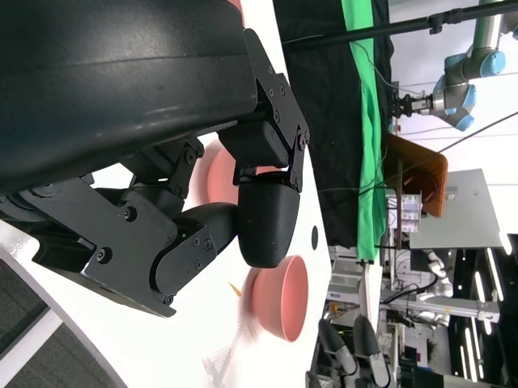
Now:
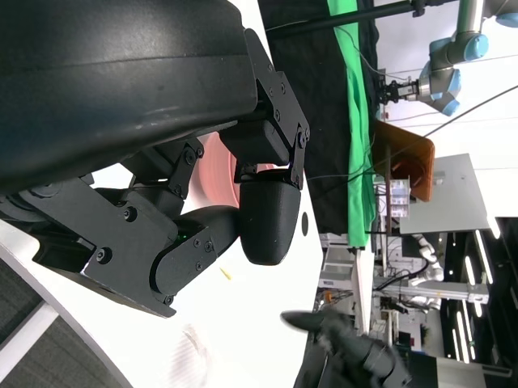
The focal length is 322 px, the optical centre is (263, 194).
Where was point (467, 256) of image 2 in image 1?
[477, 272]
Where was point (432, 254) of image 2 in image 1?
[441, 269]
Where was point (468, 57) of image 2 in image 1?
[484, 73]
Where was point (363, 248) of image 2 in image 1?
[372, 262]
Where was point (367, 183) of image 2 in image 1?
[377, 196]
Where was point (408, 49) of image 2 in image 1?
[422, 62]
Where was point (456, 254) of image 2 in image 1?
[465, 269]
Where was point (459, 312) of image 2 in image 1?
[467, 329]
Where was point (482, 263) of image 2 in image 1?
[493, 281]
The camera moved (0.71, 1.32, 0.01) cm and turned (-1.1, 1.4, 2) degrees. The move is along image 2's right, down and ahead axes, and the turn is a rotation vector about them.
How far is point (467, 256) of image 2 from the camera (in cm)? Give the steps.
Same point in image 1: (477, 272)
Lens distortion: small
Corrected for the turn = (477, 272) rotated by (1.1, -1.4, -2) degrees = (467, 257)
Disparity in y = 257 − 256 = 1 px, too small to triangulate
Estimated depth ≈ 455.7 cm
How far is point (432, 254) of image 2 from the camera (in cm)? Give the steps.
Same point in image 1: (441, 269)
Lens distortion: small
Corrected for the turn = (441, 269) rotated by (1.1, -1.4, -2) degrees = (433, 256)
Disparity in y = 256 − 254 = 2 px, too small to triangulate
Estimated depth ≈ 259.3 cm
